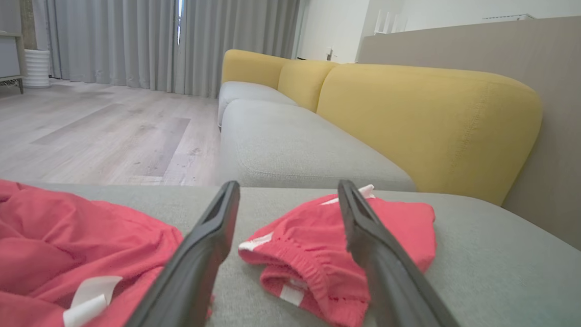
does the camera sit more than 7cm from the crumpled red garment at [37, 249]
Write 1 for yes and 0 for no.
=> 1
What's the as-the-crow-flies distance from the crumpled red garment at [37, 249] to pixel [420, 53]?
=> roughly 153cm
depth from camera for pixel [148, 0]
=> roughly 287cm
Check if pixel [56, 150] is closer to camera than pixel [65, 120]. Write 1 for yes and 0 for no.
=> 1
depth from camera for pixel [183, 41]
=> roughly 312cm
